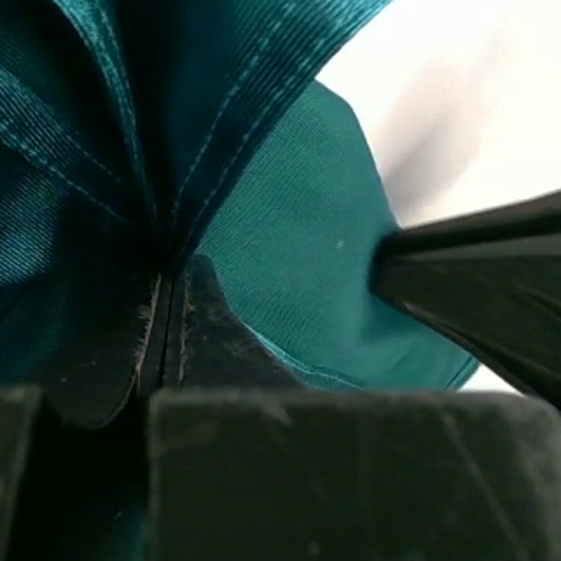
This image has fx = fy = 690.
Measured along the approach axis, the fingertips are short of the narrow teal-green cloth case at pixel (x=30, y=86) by 0.6 cm.
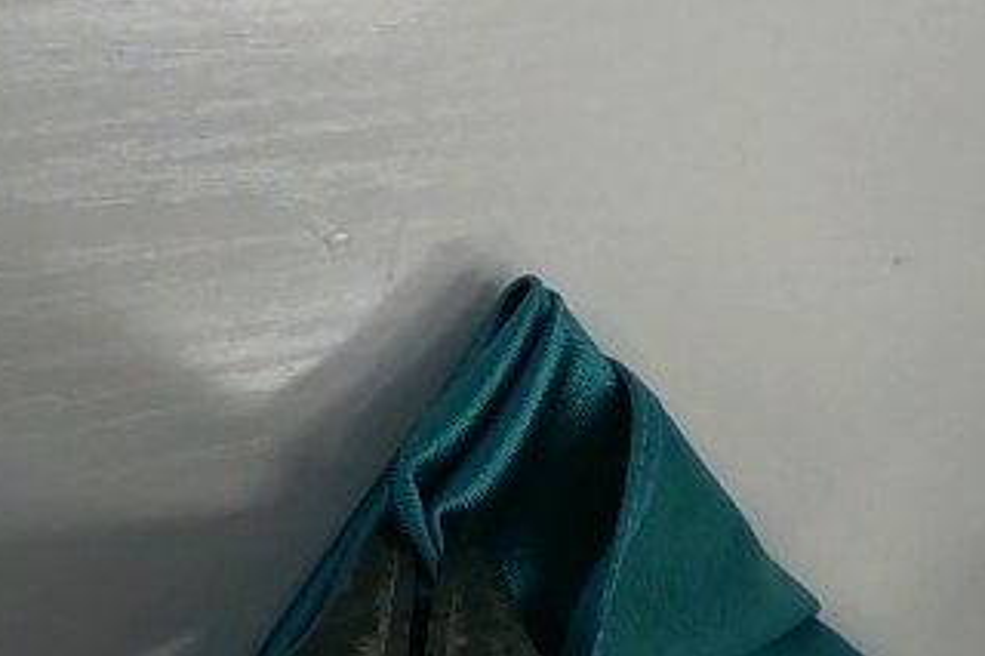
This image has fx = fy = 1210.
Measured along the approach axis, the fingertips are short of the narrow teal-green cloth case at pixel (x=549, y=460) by 2.0 cm.
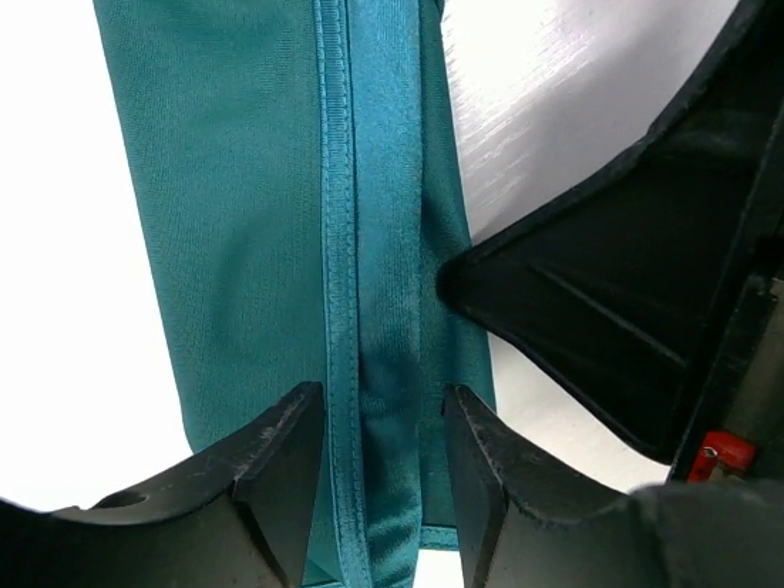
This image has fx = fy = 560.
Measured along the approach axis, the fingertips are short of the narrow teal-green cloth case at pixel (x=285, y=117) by 5.6 cm.
